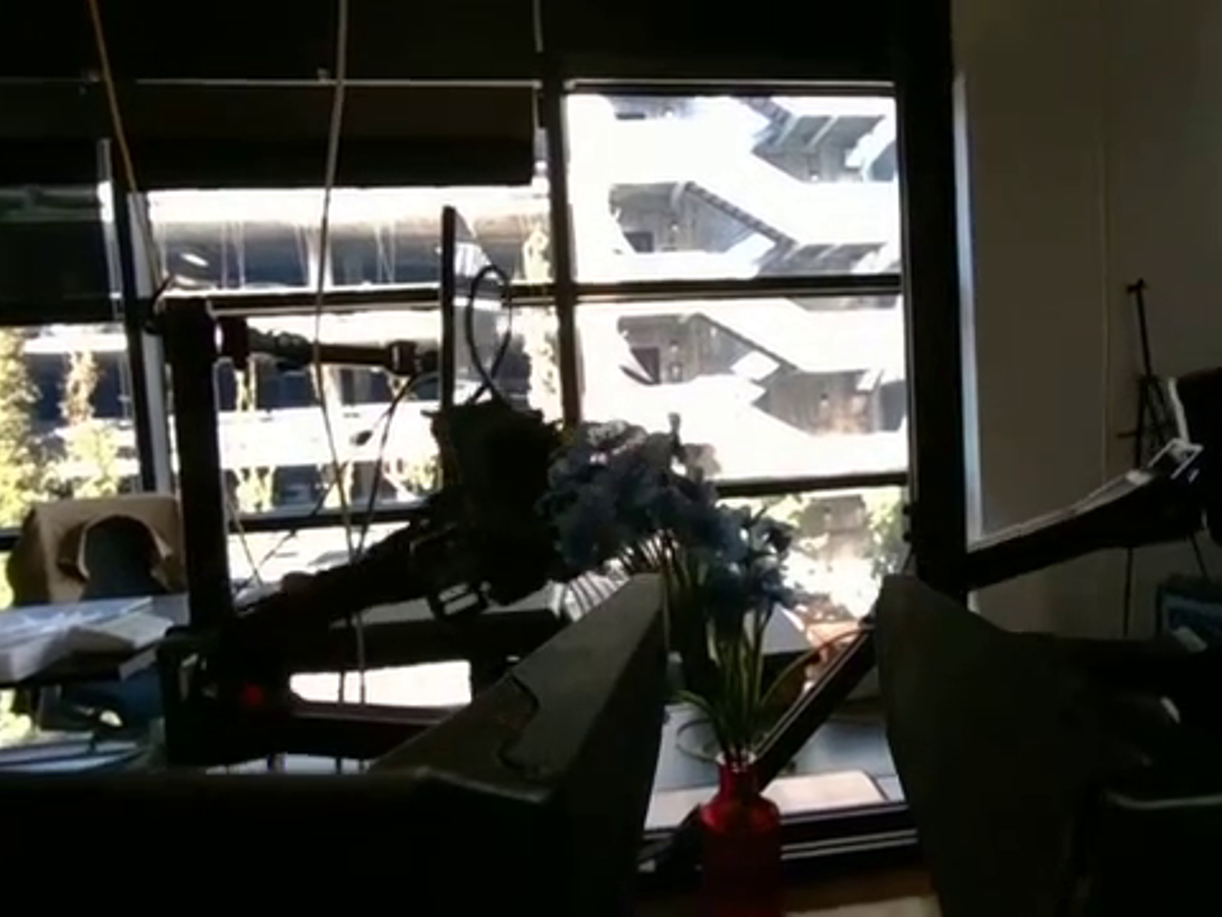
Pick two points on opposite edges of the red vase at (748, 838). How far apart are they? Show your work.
True span ≈ 6.1 cm
Endpoints: (701, 840), (780, 838)
Apparent span = √((780 - 701)² + (840 - 838)²) = 79 px
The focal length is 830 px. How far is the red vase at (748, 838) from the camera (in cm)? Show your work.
Depth = focal length · true span / apparent span = 830 · 6.1 / 79 = 64.1 cm
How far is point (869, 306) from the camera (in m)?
3.503
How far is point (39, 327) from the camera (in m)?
2.899
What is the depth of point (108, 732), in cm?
260.3
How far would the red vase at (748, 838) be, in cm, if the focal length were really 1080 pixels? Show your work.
Depth = focal length · true span / apparent span = 1080 · 6.1 / 79 = 83.4 cm
